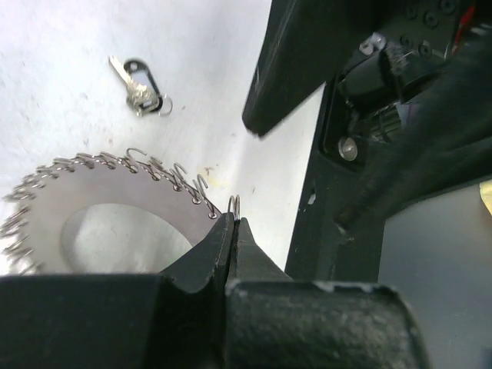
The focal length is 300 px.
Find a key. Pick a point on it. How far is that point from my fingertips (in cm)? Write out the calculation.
Where the fingertips would meet: pixel (234, 222), depth ~ 14.9 cm
Key: pixel (142, 99), depth ~ 25.4 cm
Ahead = object depth - fingertip depth = 25.4 - 14.9 = 10.5 cm
Right of the fingertips ~ -8.1 cm
Down from the fingertips ~ -9.2 cm
Straight-line distance = sqrt(ahead**2 + right**2 + down**2) = sqrt(10.5**2 + (-8.1)**2 + (-9.2)**2) = 16.1 cm
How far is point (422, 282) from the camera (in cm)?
39.5
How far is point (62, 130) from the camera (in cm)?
22.4
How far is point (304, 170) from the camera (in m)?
0.330
